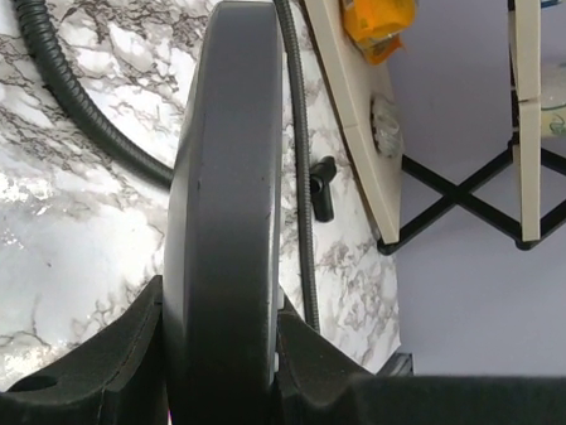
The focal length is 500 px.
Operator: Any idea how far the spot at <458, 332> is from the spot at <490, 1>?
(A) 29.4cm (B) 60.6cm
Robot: B
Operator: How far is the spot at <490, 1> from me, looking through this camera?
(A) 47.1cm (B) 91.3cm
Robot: B
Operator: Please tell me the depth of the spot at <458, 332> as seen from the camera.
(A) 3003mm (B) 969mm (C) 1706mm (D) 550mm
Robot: B
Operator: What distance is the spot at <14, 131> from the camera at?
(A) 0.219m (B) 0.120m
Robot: A
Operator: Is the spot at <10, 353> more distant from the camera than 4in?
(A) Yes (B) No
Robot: A
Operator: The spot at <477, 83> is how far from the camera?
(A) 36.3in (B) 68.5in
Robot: A
